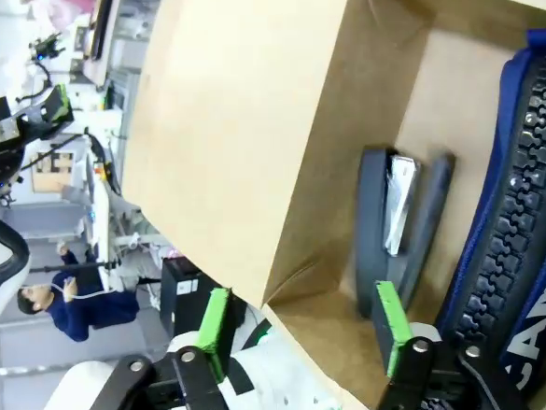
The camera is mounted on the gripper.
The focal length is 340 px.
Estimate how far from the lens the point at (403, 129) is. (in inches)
Roughly 9.1 inches from the viewpoint.

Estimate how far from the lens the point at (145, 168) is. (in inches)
Roughly 12.3 inches from the viewpoint.

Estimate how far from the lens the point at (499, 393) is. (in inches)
Roughly 2.8 inches from the viewpoint.

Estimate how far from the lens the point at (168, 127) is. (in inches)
Roughly 11.2 inches from the viewpoint.

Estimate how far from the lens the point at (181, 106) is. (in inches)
Roughly 10.6 inches from the viewpoint.

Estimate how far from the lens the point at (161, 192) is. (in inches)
Roughly 11.8 inches from the viewpoint.

